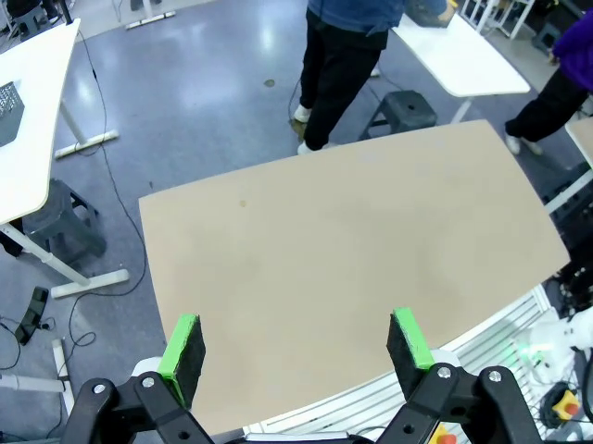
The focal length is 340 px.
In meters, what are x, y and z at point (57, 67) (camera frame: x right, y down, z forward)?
(-1.006, -0.683, 1.044)

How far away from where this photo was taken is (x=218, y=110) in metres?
2.117

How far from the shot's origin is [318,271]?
76.9 centimetres

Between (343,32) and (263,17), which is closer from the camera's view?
(343,32)

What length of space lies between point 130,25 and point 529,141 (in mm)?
3680

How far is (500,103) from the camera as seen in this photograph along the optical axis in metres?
2.475

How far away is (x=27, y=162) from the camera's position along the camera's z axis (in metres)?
0.835

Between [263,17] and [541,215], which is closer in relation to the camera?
[541,215]

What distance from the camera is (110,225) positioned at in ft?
5.573

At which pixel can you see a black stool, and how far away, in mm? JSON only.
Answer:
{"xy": [65, 223], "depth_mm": 1305}

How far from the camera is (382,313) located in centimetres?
73.8

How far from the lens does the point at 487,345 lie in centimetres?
85.3

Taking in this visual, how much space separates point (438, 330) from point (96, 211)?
6.024 feet

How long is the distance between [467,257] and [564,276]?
1.664 metres

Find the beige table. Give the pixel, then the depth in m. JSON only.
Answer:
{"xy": [352, 240], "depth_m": 0.810}

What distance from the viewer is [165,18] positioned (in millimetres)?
2634

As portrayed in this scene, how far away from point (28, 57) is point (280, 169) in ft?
4.694

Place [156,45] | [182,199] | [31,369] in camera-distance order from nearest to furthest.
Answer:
[182,199]
[31,369]
[156,45]

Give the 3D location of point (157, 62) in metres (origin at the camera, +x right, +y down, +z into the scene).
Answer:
(-1.120, -1.340, 2.321)
